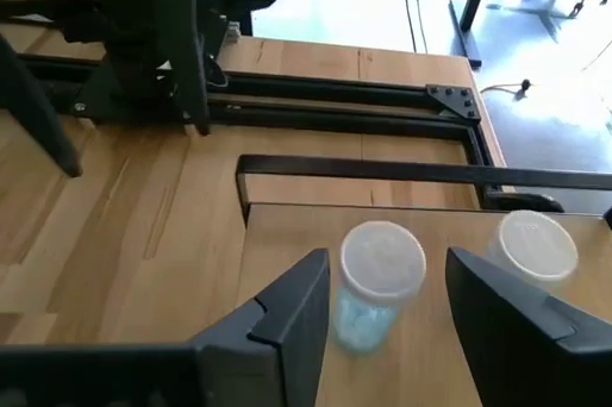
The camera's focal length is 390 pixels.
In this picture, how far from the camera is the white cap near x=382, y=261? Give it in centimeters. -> 11.4
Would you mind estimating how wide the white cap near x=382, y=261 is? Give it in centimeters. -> 2.5
